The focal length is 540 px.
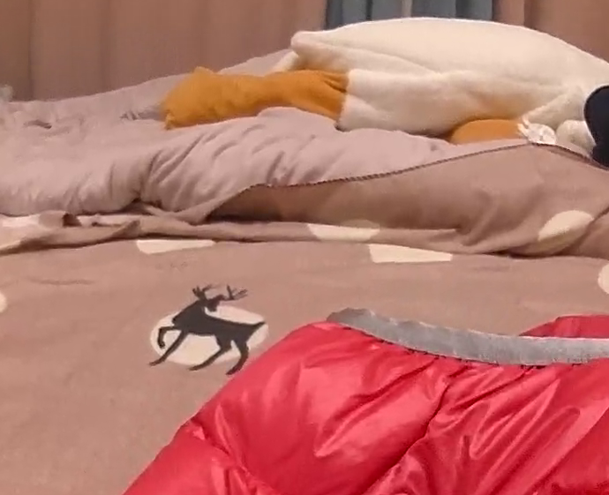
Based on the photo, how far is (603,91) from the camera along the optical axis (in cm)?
50.3

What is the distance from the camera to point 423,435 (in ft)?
0.41

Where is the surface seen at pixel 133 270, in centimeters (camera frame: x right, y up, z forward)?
(-12.7, -1.3, 39.5)

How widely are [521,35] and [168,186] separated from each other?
0.50m

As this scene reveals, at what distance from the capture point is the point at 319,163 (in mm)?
468

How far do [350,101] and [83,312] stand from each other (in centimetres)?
41.7

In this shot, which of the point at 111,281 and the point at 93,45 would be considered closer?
the point at 111,281

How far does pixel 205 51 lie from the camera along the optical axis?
4.217 feet

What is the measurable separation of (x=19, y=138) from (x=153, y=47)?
662mm

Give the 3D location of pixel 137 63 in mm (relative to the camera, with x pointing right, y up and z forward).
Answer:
(-425, 489, 1311)

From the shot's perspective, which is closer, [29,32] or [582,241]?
[582,241]

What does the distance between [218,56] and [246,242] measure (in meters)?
0.98

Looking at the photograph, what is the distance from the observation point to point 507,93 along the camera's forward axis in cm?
61.6

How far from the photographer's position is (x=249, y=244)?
43.1 centimetres

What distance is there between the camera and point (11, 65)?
131.5 cm

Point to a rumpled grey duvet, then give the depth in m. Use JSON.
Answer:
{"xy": [70, 163], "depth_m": 0.584}

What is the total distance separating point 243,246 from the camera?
16.76 inches

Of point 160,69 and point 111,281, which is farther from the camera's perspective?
point 160,69
